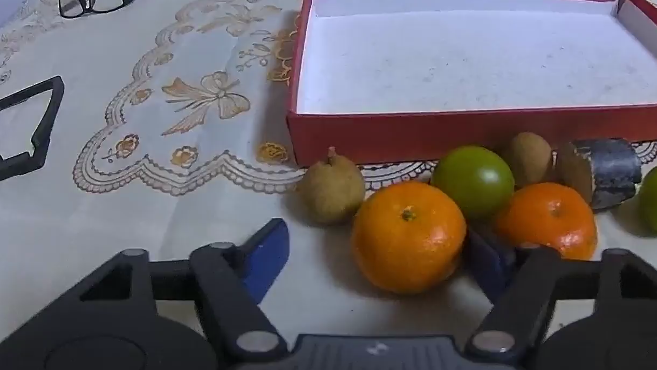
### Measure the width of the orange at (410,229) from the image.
~0.038 meters

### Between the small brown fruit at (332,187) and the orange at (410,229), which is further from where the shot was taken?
The small brown fruit

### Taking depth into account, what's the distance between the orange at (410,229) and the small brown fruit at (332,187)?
~0.051 meters

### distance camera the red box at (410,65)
~0.278 meters

